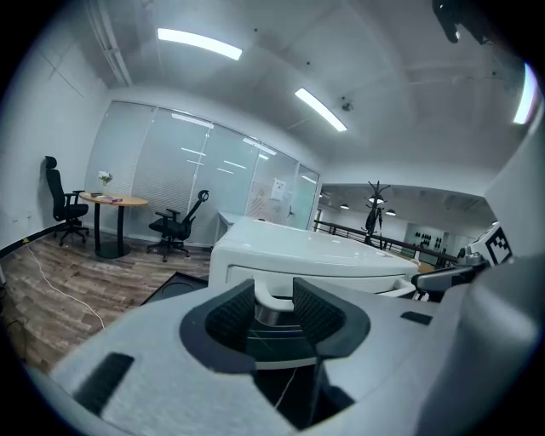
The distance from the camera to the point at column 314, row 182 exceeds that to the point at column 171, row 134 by 1.96 m.
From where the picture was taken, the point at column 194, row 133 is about 1.89 m away.
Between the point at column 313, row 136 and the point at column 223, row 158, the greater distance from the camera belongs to the point at column 313, row 136.
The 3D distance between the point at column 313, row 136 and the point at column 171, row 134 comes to 3.55 m.
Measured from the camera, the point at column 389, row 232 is 2.94 m away.
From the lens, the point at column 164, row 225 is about 1.46 m away.
